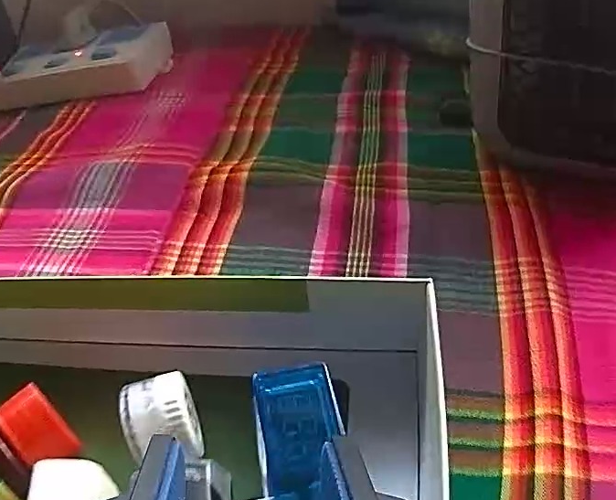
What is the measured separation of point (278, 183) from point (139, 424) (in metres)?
0.149

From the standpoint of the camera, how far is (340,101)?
329mm

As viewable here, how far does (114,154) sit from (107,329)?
0.147 meters

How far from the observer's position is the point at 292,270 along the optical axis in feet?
0.739

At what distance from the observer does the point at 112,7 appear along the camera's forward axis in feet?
1.378

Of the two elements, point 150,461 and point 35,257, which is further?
point 35,257

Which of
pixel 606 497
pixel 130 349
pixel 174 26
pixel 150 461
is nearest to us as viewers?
pixel 150 461

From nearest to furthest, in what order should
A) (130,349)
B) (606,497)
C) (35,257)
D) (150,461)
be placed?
(150,461), (606,497), (130,349), (35,257)

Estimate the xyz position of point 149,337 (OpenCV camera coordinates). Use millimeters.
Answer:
(-55, 30, 188)

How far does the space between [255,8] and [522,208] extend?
287 mm

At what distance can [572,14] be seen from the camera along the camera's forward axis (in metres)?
0.206

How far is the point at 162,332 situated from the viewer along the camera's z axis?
0.186 m

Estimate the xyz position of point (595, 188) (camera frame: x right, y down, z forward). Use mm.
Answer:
(145, -34, 257)

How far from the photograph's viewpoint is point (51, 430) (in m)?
0.148

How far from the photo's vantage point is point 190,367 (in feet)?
0.613

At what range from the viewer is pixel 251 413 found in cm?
17.4

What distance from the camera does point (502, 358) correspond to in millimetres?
187

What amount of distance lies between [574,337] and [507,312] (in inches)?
1.09

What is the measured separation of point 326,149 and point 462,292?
0.116m

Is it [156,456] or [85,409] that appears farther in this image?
[85,409]

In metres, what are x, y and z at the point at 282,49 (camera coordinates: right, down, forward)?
(-0.016, -0.147, 0.395)

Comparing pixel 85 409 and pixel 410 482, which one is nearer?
pixel 410 482

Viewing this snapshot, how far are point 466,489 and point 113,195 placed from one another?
0.213m
